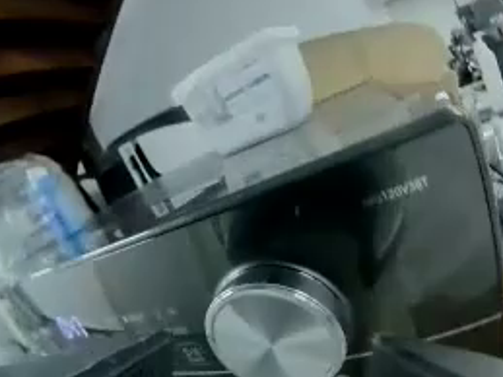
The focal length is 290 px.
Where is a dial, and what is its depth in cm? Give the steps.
Pixel: (276, 331)
Edges: (208, 309), (348, 344)
Span in the image = √((348 - 208)² + (344 - 309)²) = 144 px
Actual span ≈ 6.0 cm
Distance from the camera = focal length · actual span / span in the image = 290 · 6.0 / 144 = 12.1 cm
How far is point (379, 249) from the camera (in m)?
0.110
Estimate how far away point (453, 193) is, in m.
0.097
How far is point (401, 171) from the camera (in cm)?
10.0
